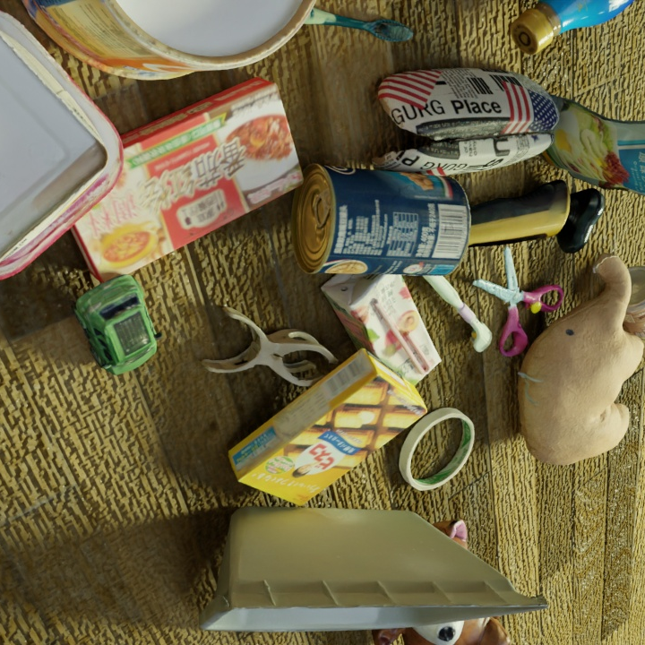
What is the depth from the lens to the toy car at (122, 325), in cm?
52.0
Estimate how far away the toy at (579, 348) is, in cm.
82.9
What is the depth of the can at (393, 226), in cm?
58.7
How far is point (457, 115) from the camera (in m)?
0.59
